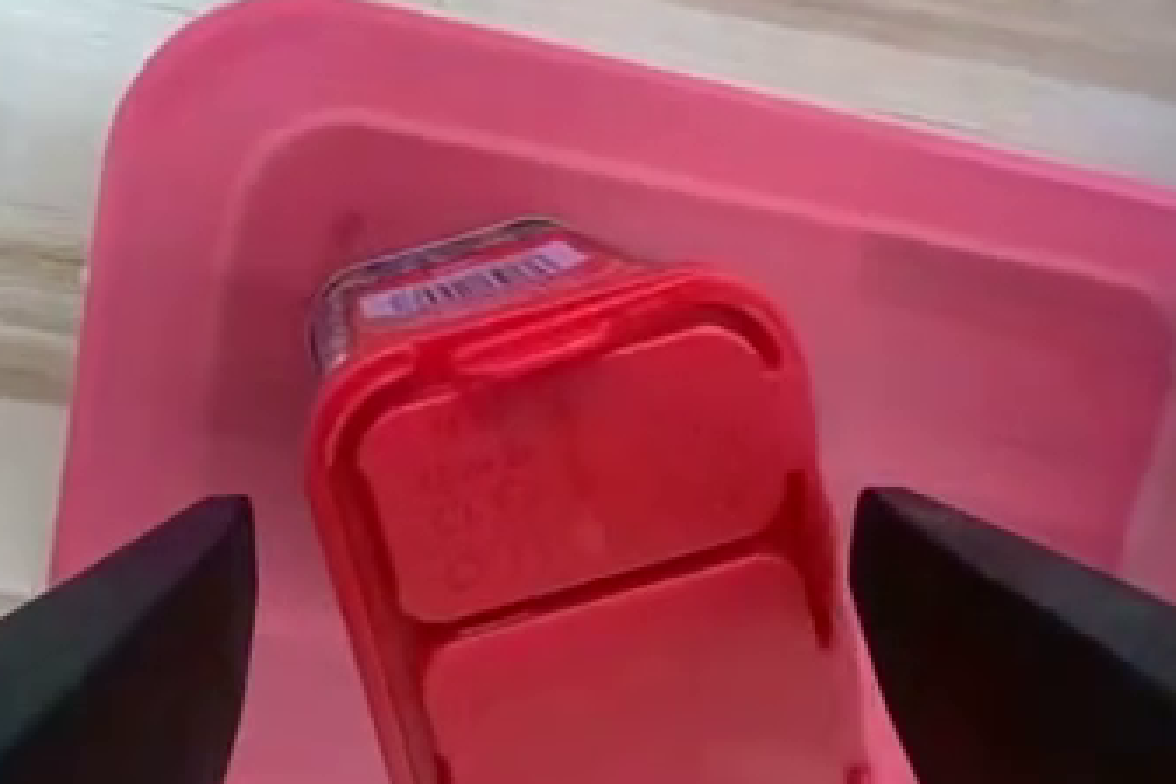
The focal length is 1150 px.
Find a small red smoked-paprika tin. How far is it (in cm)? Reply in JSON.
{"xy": [568, 502], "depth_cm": 10.4}
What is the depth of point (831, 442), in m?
0.195
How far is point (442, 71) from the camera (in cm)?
17.6
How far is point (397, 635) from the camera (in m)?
0.104
